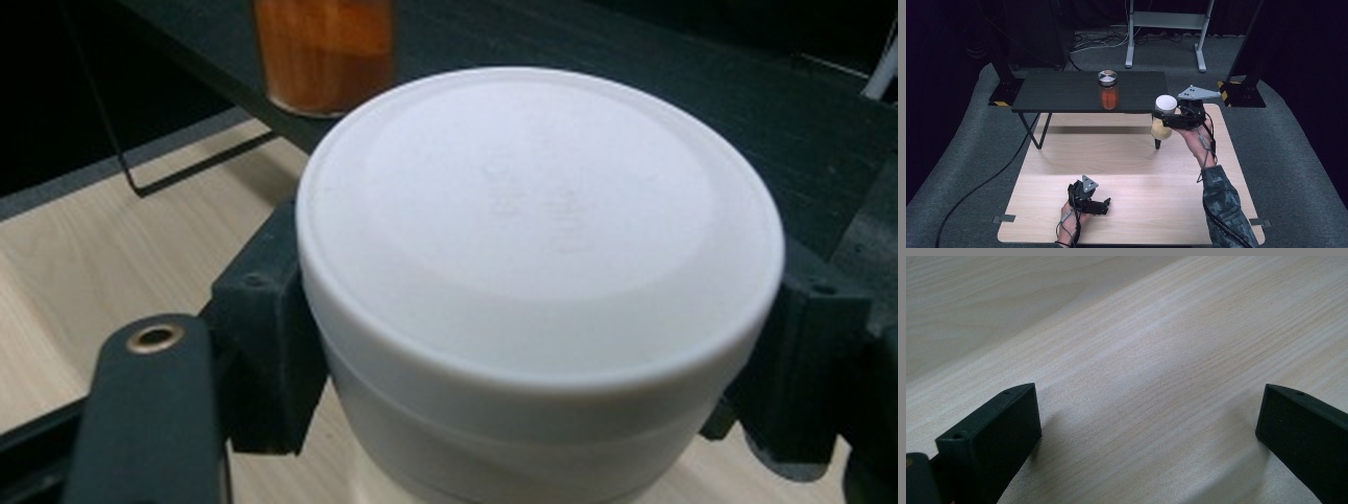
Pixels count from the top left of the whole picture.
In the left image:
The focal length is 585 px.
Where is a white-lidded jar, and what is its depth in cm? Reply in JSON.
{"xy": [540, 269], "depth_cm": 6.5}
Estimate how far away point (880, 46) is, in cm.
200.6
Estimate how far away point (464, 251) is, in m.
0.07
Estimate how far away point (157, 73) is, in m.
1.36
